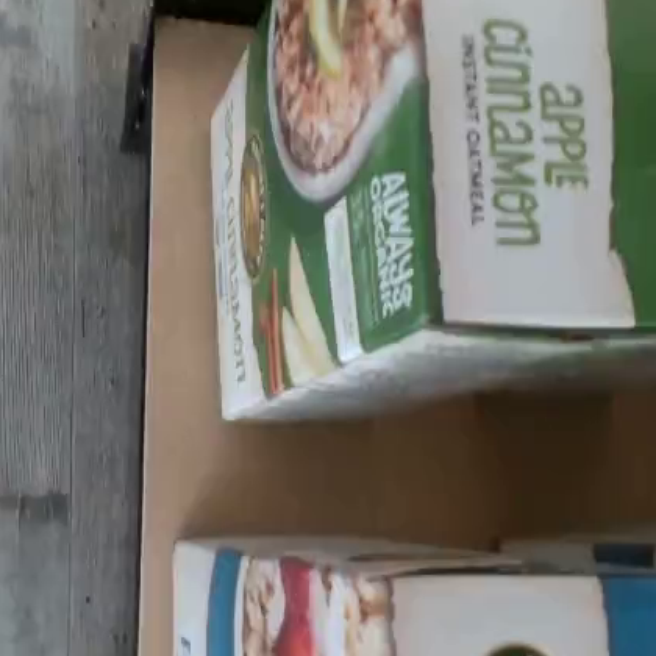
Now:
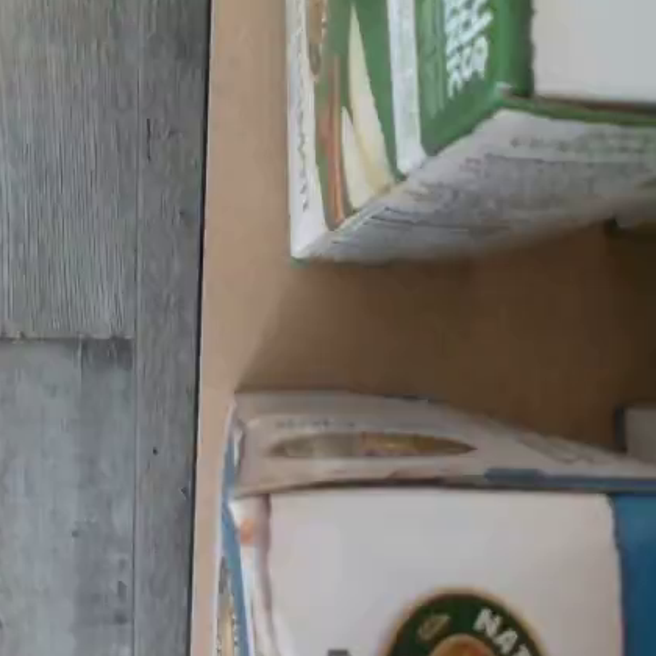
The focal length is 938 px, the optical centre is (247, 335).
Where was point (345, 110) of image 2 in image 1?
[286, 310]
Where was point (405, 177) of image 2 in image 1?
[344, 365]
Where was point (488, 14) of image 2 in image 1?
[411, 270]
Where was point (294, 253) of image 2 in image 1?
[226, 415]
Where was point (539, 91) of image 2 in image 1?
[447, 320]
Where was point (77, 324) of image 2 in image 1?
[16, 482]
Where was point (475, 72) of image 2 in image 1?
[404, 304]
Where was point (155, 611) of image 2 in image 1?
out of view
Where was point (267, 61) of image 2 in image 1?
[197, 259]
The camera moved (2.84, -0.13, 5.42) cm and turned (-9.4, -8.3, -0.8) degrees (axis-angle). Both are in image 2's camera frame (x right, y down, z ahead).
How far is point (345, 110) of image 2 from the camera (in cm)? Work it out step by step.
In image 1: (286, 310)
Lens distortion: small
Without the rotation = (286, 310) rotated by (9.4, 8.3, 0.8) degrees = (428, 153)
Parallax in x = 428 − 345 = 83 px
Pixels from centre = 428 − 247 = 181 px
Depth = (focal length × move right − pixels from centre × move ahead) / parallax = (938 × 2.84 − 181 × 5.42) / 83 = (2663.92 − 981.02) / 83 = 1682.9 / 83 = 20.3 cm
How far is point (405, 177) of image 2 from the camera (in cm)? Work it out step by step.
In image 1: (344, 365)
Lens distortion: small
Without the rotation = (344, 365) rotated by (9.4, 8.3, 0.8) degrees = (487, 211)
Parallax in x = 487 − 405 = 82 px
Pixels from centre = 487 − 247 = 240 px
Depth = (focal length × move right − pixels from centre × move ahead) / parallax = (938 × 2.84 − 240 × 5.42) / 82 = (2663.92 − 1300.8) / 82 = 1363.12 / 82 = 16.6 cm
